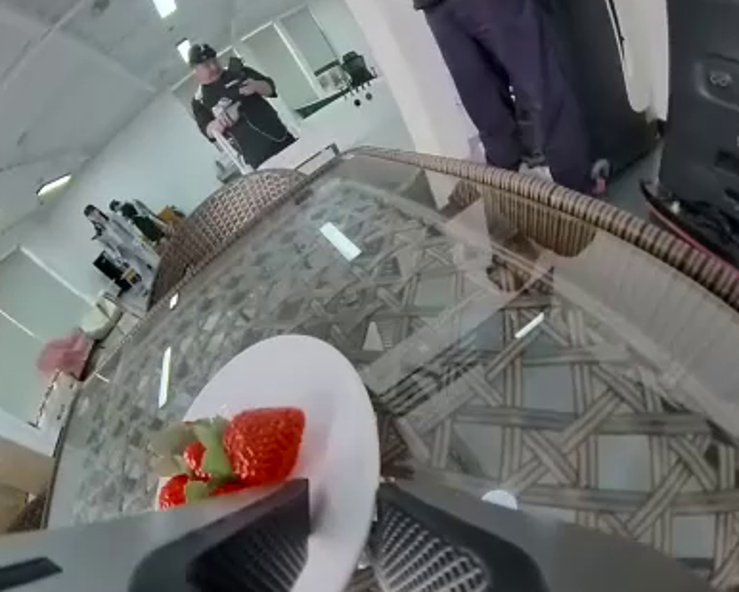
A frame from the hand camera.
<question>Compare the depth of the surface at <117, 108> and the strawberries at <240, 451>. Which is farther? Use a full sentence.</question>
<answer>Of the pair the surface at <117, 108> and the strawberries at <240, 451>, the one farther out is the surface at <117, 108>.</answer>
<question>Need depth of the surface at <100, 181> from the camera. (Unit: m) Use a full sentence.</question>
<answer>The distance between the lens and the surface at <100, 181> is 3.57 m.</answer>
<question>Say the depth of the surface at <448, 366>. (Unit: m) Use a full sentence.</question>
<answer>The surface at <448, 366> sits 0.13 m from the camera.</answer>
<question>Which of the surface at <326, 204> and the surface at <324, 66> is at the greater distance from the camera? Use a full sentence.</question>
<answer>Of the surface at <326, 204> and the surface at <324, 66>, the camera is farther from the surface at <324, 66>.</answer>
<question>What's the depth to the surface at <232, 227>, in m? Use a full sentence.</question>
<answer>The range from the camera to the surface at <232, 227> is 0.65 m.</answer>
<question>Say whether the surface at <366, 104> is located less than 2 m from the camera that shot this. Reply YES or NO.</question>
<answer>NO</answer>
<question>What is the distance between the strawberries at <240, 451> and the surface at <324, 66>, measured point to point, in m? Use a full sentence.</question>
<answer>Between the strawberries at <240, 451> and the surface at <324, 66>, the distance is 6.85 m.</answer>
